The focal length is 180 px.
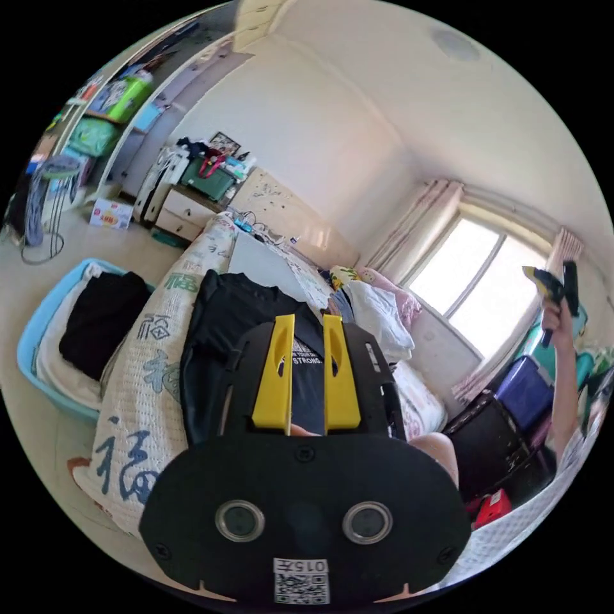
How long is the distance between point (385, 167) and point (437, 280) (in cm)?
185.9

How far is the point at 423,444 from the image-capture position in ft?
1.243

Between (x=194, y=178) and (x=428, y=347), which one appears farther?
(x=428, y=347)

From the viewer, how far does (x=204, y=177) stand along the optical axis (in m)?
1.263

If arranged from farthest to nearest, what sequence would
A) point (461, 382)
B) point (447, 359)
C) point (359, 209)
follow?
point (359, 209)
point (447, 359)
point (461, 382)

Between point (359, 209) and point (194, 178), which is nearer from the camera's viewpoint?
point (194, 178)

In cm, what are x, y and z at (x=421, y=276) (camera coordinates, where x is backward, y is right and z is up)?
(-223.0, 161.0, 51.2)

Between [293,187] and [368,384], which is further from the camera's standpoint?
[293,187]

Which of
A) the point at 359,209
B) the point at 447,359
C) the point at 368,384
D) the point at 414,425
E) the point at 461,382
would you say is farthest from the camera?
the point at 359,209

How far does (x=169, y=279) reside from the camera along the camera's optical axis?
0.400 metres

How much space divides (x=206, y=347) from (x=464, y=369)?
200.4cm

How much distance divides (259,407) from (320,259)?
2.703m

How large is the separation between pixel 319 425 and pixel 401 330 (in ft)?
2.279

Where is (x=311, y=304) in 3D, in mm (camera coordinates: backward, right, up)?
(-969, 17, 43)

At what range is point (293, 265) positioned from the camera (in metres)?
1.611

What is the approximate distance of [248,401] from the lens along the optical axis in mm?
66

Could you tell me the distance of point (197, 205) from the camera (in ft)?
4.074

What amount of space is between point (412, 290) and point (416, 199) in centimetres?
148.0

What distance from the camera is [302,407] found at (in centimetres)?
32.4

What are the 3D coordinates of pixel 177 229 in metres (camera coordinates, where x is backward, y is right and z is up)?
(-1.291, -1.218, 0.766)

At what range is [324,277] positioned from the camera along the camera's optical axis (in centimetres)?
220.7

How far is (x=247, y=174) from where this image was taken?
1617 mm

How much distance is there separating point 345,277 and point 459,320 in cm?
146.8
